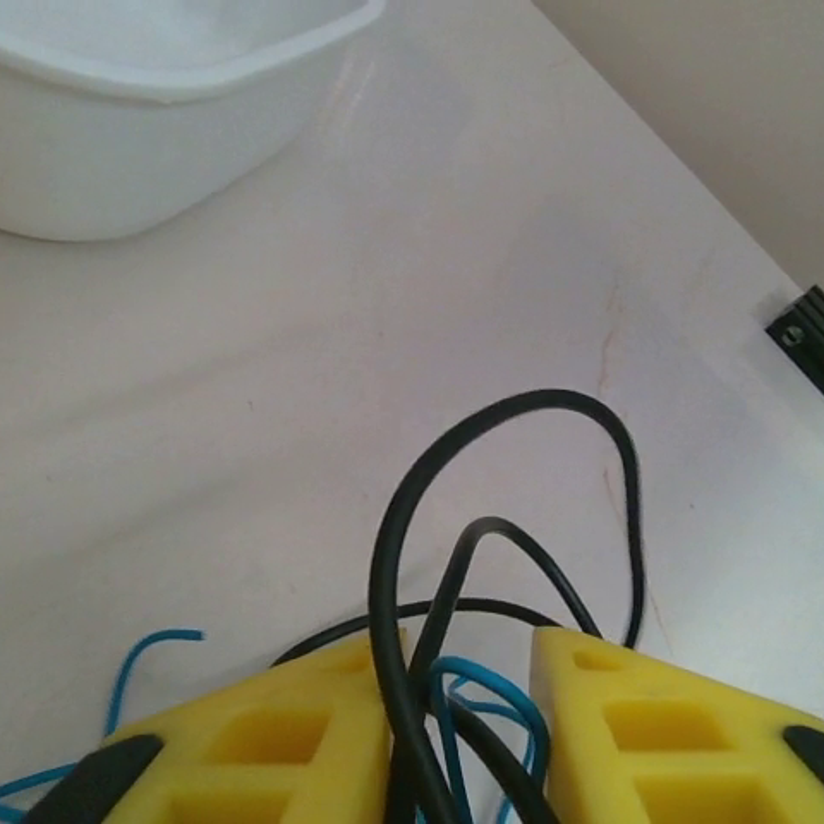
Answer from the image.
Query: Relative to the gripper, how far over to the left or right is the white bin at (71, 119)?
A. right 8 centimeters B. left 8 centimeters
Result: B. left 8 centimeters
Query: Estimate how much forward motion is left before the fingertips draw level with the white bin at (71, 119).
A. 3 centimeters B. 5 centimeters C. 8 centimeters
Result: C. 8 centimeters
Query: Compute the up-down displacement of the white bin at (71, 119) from the gripper's pointing axis in the gripper frame.
A. down 7 centimeters B. up 7 centimeters
Result: B. up 7 centimeters
